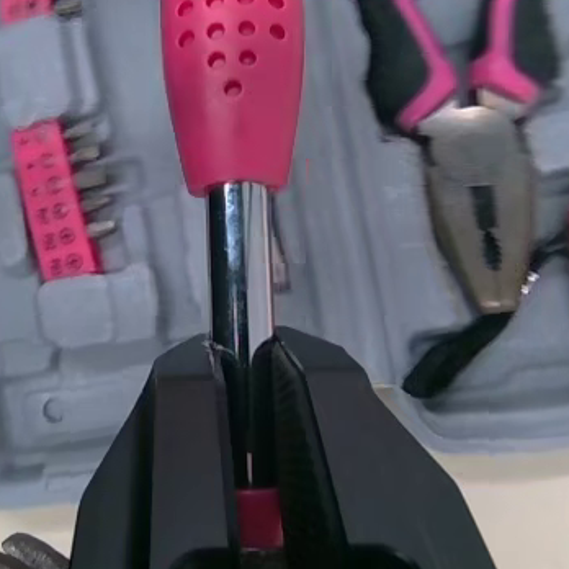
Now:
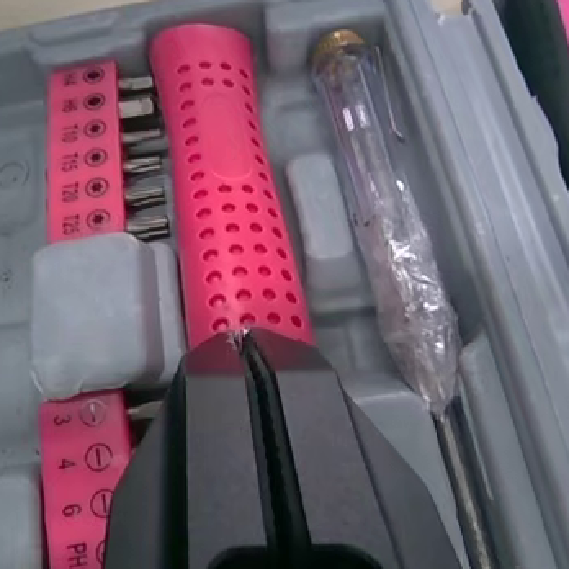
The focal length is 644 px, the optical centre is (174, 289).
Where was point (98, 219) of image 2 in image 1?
[32, 5]
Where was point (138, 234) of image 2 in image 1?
[61, 12]
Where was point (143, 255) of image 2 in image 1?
[63, 29]
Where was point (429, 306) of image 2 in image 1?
hidden
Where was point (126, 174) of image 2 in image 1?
out of view
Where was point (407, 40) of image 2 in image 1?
out of view
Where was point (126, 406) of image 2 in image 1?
[62, 130]
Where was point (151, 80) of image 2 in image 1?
out of view
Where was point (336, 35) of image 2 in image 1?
out of view
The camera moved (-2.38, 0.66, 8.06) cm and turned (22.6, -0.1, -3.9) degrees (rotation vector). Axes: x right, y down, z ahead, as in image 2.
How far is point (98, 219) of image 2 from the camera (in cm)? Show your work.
Match in image 1: (32, 5)
Lens distortion: small
Without the rotation = (32, 5) rotated by (-22.6, 0.1, 3.9) degrees = (55, 267)
Parallax in y = 267 - 219 = 48 px
Pixels from centre = 267 - 289 = -22 px
Depth = (focal length * move down - pixels from centre * move ahead) / parallax = (644 * 0.66 - (-22) * 8.06) / 48 = (425.04 - (-177.32)) / 48 = 602.36 / 48 = 12.5 cm
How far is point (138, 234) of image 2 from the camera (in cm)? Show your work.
Match in image 1: (61, 12)
Lens distortion: small
Without the rotation = (61, 12) rotated by (-22.6, 0.1, 3.9) degrees = (81, 275)
Parallax in x = 81 - 138 = -57 px
Pixels from centre = 81 - 174 = -93 px
Depth = (focal length * move right - pixels from centre * move ahead) / parallax = (644 * (-2.38) - (-93) * 8.06) / (-57) = (-1532.72 - (-749.58)) / (-57) = -783.14 / (-57) = 13.7 cm
